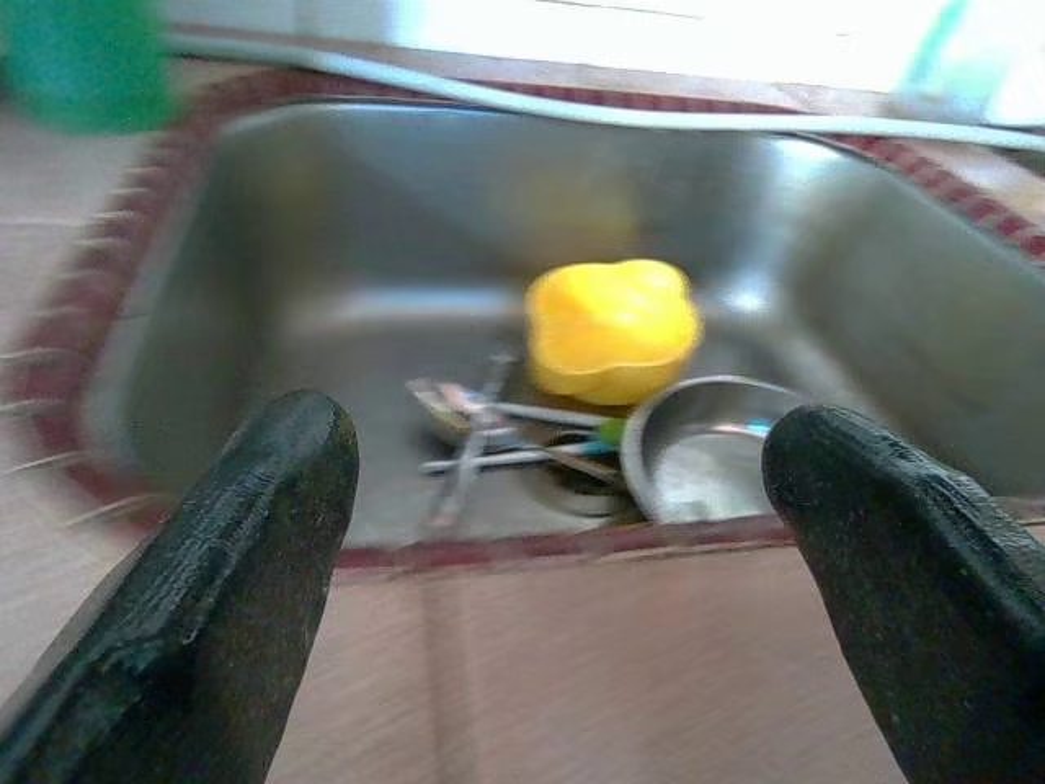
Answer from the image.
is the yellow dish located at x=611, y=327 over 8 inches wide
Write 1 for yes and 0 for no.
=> 0
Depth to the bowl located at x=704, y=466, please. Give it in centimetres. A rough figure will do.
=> 38 centimetres
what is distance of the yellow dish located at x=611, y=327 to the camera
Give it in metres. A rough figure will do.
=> 0.41 metres
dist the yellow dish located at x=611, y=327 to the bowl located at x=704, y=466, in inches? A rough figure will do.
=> 4 inches
